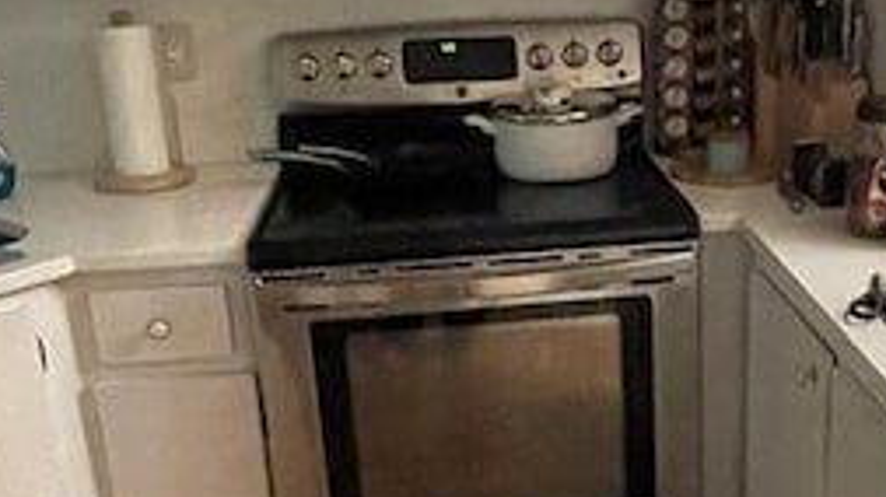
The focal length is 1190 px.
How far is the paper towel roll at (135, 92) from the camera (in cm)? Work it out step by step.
Opposite edges: (123, 16), (146, 188)
Actual size: about 34.6 cm
Size in the image = sqrt((146 - 123)^2 + (188 - 16)^2) = 174 px
Depth = focal length * actual size / size in the image = 1190 * 34.6 / 174 = 236.6 cm
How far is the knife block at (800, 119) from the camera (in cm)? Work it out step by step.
Opposite edges: (780, 68), (780, 180)
Actual size: about 22.4 cm
Size in the image = 180 - 68 = 112 px
Depth = focal length * actual size / size in the image = 1190 * 22.4 / 112 = 238.0 cm
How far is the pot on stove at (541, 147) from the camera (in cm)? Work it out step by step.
Opposite edges: (467, 122), (638, 109)
Actual size: about 33.6 cm
Size in the image = sqrt((638 - 467)^2 + (122 - 109)^2) = 171 px
Depth = focal length * actual size / size in the image = 1190 * 33.6 / 171 = 233.8 cm
